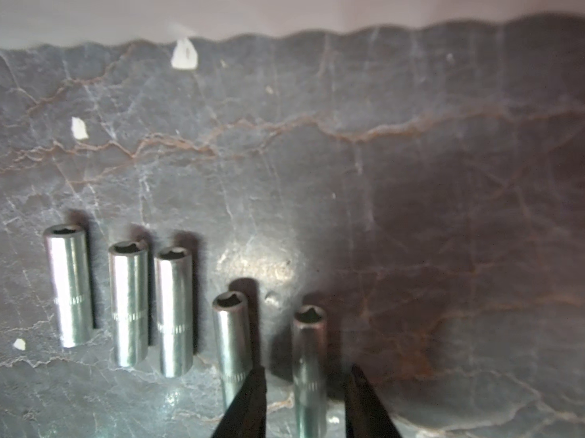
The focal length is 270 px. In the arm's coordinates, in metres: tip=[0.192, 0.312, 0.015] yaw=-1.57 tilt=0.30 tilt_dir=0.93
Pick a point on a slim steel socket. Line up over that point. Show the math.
Slim steel socket: pixel (310, 342)
Spot straight below the gripper: (303, 386)
Gap right in the picture ≈ 0.003 m
Gap up in the picture ≈ 0.020 m
Picture right, in the arm's axes = (cos(yaw), sin(yaw)) = (cos(-1.57), sin(-1.57)) = (0.001, -1.000)
Picture up, in the arm's axes = (-sin(yaw), cos(yaw)) = (1.000, 0.001)
Move = gap right × picture right + gap up × picture up = 0.003 × (0.001, -1.000) + 0.020 × (1.000, 0.001) = (0.020, -0.003) m
Goal = tip + move = (0.192, 0.312) + (0.020, -0.003) = (0.212, 0.309) m
Length of the move = √(0.020² + (-0.003)²) = 0.02022 m
Lined up before the move (within 0.02 m)? 0.02022 ≥ 0.02, so no
